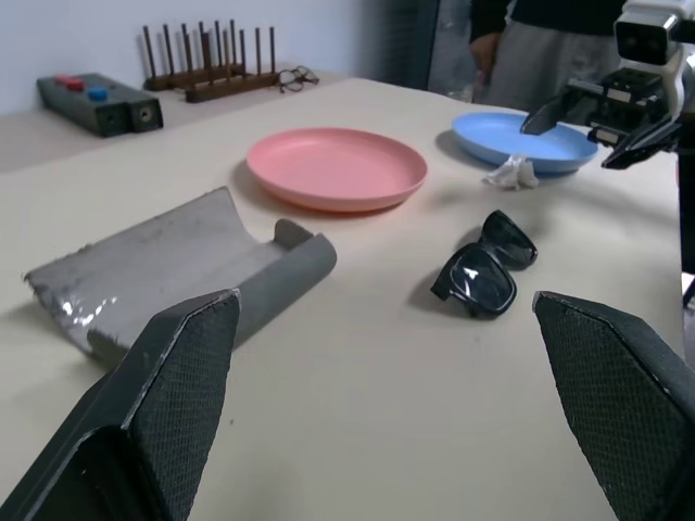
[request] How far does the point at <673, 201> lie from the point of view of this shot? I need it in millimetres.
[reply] 475
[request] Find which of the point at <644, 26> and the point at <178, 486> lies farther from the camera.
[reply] point at <644, 26>
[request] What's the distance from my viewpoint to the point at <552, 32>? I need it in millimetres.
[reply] 875
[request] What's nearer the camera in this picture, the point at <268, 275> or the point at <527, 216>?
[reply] point at <268, 275>
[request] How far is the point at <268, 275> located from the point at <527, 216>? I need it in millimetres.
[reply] 277
